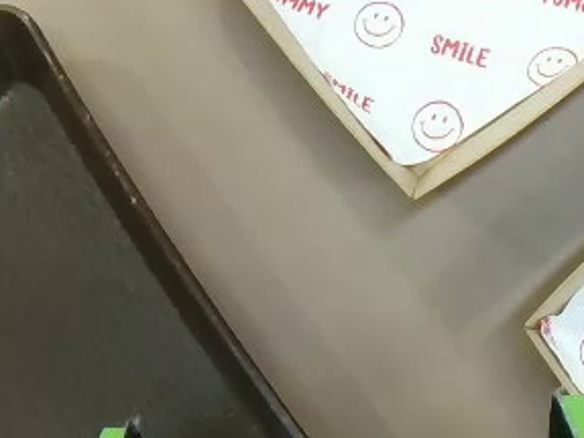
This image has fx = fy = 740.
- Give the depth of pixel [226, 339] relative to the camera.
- 238 millimeters
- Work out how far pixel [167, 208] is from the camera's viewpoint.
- 268 millimeters
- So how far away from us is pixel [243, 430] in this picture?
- 245 millimeters
